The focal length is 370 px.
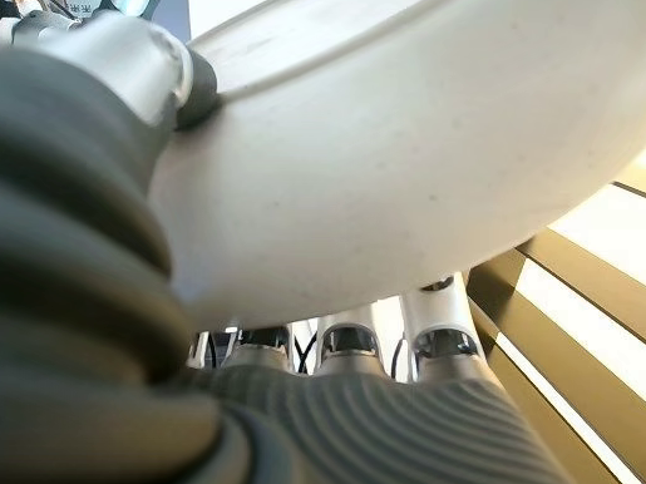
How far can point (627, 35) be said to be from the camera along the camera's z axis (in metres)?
0.081

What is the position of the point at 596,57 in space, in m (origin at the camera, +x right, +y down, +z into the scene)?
(0.055, -0.037, 0.080)

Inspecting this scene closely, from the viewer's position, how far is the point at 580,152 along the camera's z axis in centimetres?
8.0

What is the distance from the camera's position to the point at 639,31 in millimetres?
81

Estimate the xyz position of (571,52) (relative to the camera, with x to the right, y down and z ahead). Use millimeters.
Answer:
(50, -38, 79)

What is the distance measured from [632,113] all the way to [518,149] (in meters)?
0.026

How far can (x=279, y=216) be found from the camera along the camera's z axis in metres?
0.082

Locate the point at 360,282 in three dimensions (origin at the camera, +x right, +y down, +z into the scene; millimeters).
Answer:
(8, 9, 83)

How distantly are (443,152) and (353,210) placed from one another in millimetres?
21

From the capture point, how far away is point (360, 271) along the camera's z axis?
0.268 feet

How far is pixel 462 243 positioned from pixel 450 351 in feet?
0.089

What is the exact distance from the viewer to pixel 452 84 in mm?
80

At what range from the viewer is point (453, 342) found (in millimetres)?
92

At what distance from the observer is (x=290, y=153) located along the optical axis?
0.272 feet

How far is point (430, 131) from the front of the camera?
0.079 meters

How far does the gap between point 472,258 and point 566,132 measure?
0.102 feet

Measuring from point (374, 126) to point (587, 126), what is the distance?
43 millimetres
